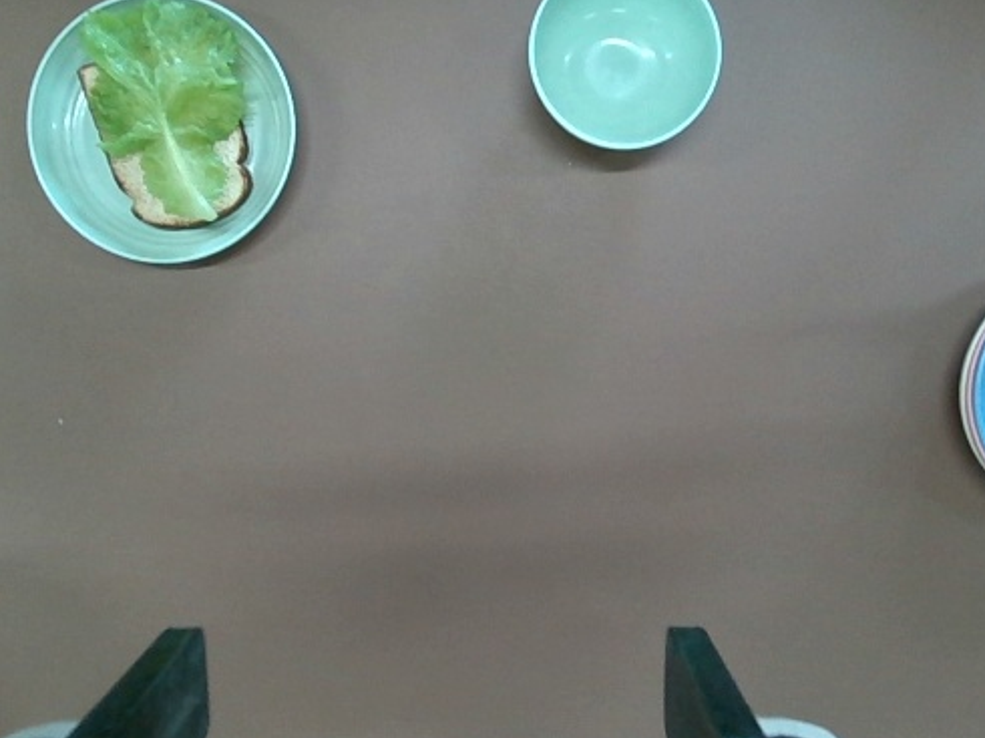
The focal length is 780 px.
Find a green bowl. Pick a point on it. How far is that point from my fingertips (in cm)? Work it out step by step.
Where the fingertips would meet: pixel (437, 645), depth ≈ 16.4 cm
Green bowl: pixel (626, 39), depth ≈ 57.9 cm
Ahead = object depth - fingertip depth = 57.9 - 16.4 = 41.5 cm
Right of the fingertips ≈ 11.4 cm
Down from the fingertips ≈ -29.5 cm
Distance = sqrt(ahead^2 + right^2 + down^2) = sqrt(41.5^2 + 11.4^2 + (-29.5)^2) = 52.2 cm
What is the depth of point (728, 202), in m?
0.60
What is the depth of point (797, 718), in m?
0.62
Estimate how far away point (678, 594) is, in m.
0.62
